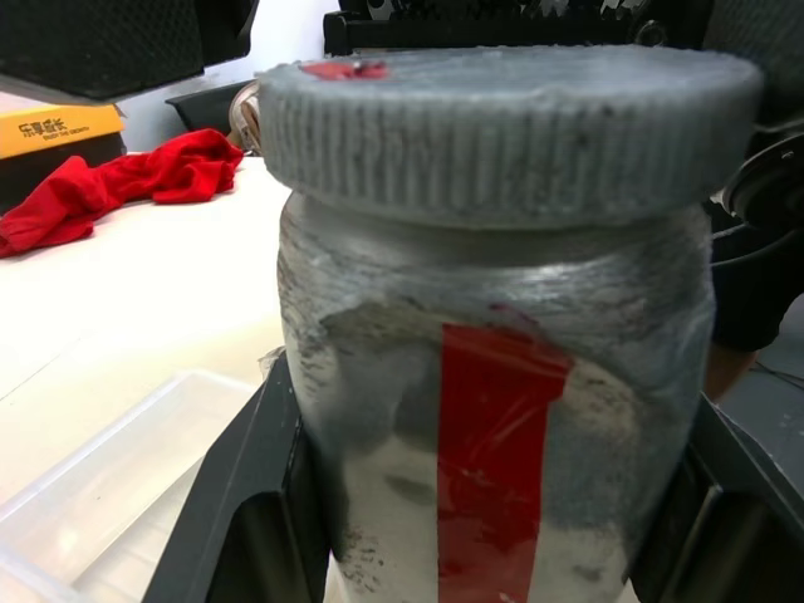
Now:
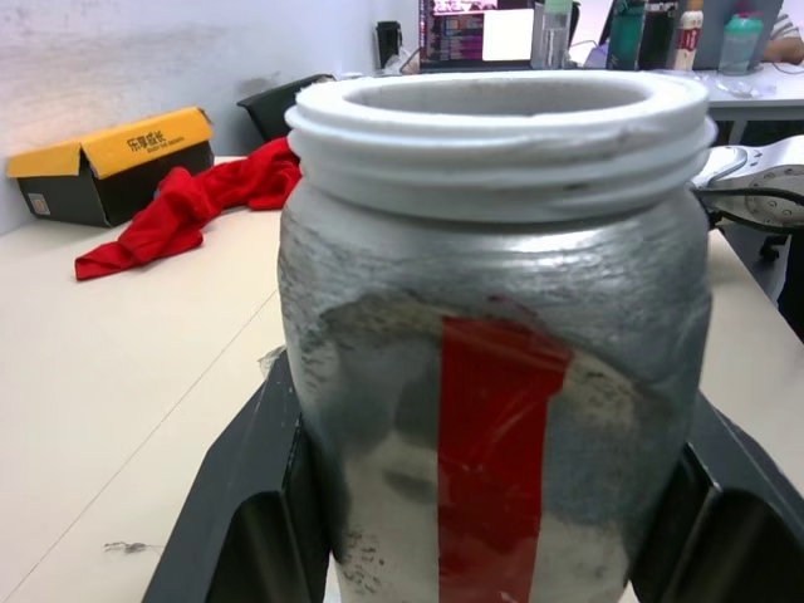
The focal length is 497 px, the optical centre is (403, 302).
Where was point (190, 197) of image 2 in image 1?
[81, 186]
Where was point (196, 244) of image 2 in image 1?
[85, 234]
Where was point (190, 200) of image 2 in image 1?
[81, 189]
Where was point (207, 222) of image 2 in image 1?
[105, 214]
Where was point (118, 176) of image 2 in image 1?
[7, 161]
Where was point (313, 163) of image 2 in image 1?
moved
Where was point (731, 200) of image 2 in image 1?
hidden
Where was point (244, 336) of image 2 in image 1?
[108, 325]
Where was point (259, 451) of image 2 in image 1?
on the gripper
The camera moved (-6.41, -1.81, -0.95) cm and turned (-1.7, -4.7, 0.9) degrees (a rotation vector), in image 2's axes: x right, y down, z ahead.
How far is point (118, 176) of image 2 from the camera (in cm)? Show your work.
Same point in image 1: (7, 161)
Lens distortion: too large to triangulate
Depth by eye ≈ 62.3 cm
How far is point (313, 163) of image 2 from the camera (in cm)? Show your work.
Same point in image 1: it moved, so can't triangulate
Depth by eye ≈ 5.7 cm
